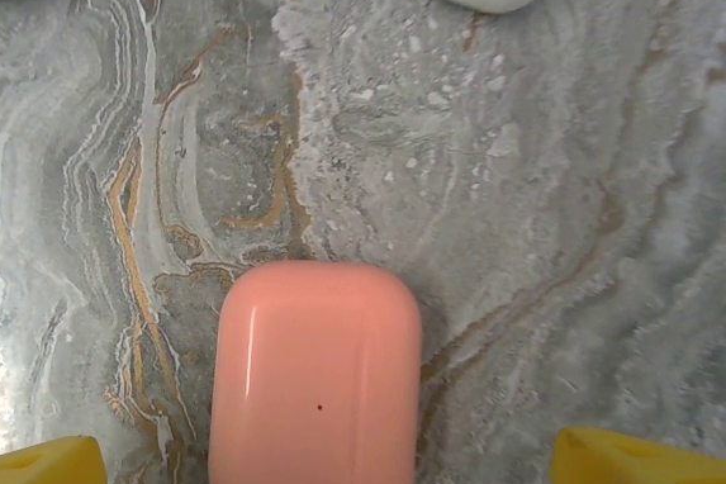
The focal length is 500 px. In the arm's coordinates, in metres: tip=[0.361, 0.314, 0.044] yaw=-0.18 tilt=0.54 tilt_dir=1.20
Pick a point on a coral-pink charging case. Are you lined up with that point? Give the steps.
Coral-pink charging case: at (318, 346)
Where the gripper would land: (323, 445)
Gap right in the image: about -0.001 m
Gap up in the image: about 0.020 m
Image right, in the arm's axes = (cos(yaw), sin(yaw)) = (cos(-0.18), sin(-0.18)) = (0.984, -0.179)
Image up, in the arm's axes = (-sin(yaw), cos(yaw)) = (0.179, 0.984)
Move = gap right * image right + gap up * image up = -0.001 * (0.984, -0.179) + 0.020 * (0.179, 0.984) = (0.003, 0.020) m
Target = tip + move = (0.361, 0.314) + (0.003, 0.020) = (0.364, 0.334) m
Distance to move = sqrt(0.003^2 + 0.020^2) = 0.02022 m
Lined up (within 0.02 m)? 0.02022 >= 0.02, so no
